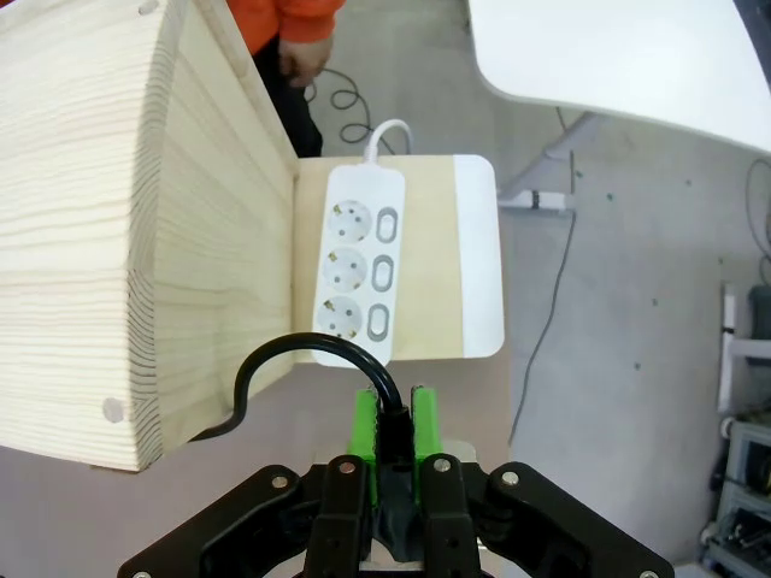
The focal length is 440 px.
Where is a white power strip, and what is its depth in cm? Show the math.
Position in the image: (357, 282)
Edges: (319, 258), (398, 265)
Size in the image = √((398 - 319)² + (265 - 258)²) = 79 px
True size ≈ 6.9 cm
Distance from the camera = focal length · true size / size in the image = 440 · 6.9 / 79 = 38.4 cm
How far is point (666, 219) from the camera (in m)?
1.438
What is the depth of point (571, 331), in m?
1.404
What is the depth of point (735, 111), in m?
0.511
